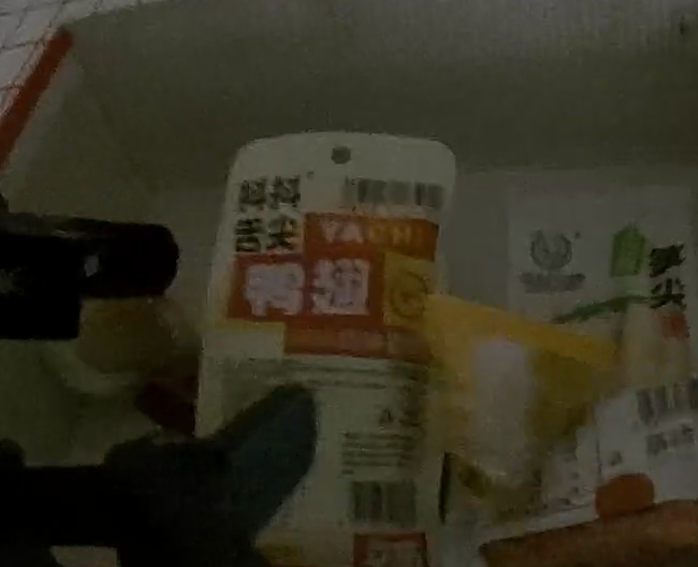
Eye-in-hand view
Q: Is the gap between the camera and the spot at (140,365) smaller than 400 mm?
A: yep
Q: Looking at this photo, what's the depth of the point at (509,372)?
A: 242 mm
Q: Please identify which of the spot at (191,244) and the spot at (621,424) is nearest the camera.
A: the spot at (621,424)
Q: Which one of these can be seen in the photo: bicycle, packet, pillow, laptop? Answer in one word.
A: Packet
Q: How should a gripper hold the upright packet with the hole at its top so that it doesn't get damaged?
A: Gently, without squeezing too hard
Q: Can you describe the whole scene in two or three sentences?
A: The photo is dim and blurry, showing several packages inside a pale container or bin. A white packet with red and orange label blocks and Chinese characters stands in the middle, with a yellow item and more printed packaging to its right. Dark gripper parts reach in from the left.
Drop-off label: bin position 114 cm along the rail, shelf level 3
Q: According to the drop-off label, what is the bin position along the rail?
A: 114 cm
